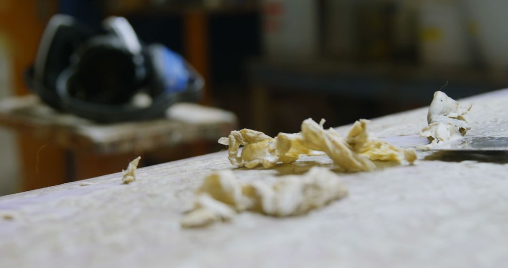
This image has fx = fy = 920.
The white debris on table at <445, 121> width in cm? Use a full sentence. The estimated width of the white debris on table at <445, 121> is 2.3 centimetres.
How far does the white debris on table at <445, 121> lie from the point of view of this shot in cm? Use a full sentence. Relative to the camera, the white debris on table at <445, 121> sits at a depth of 50.2 centimetres.
